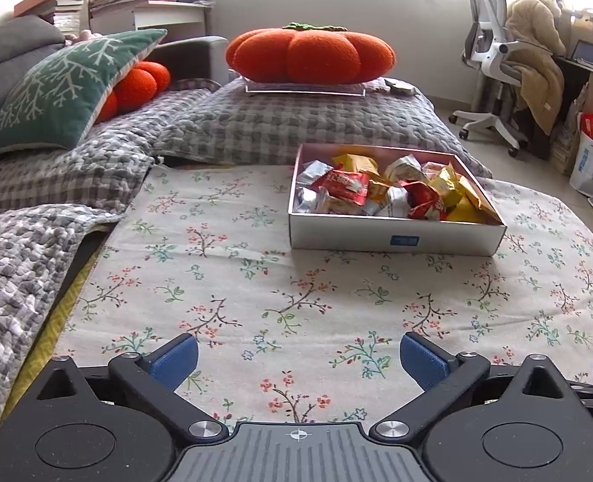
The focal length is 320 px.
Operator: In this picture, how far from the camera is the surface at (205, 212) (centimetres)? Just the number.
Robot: 40.4
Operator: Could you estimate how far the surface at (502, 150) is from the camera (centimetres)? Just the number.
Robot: 158.5
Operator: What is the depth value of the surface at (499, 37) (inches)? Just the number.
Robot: 46.4
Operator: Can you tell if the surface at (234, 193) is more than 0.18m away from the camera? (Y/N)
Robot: Y
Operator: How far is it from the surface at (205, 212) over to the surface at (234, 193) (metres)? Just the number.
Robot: 0.055
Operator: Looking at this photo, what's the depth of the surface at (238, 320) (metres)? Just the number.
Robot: 0.276
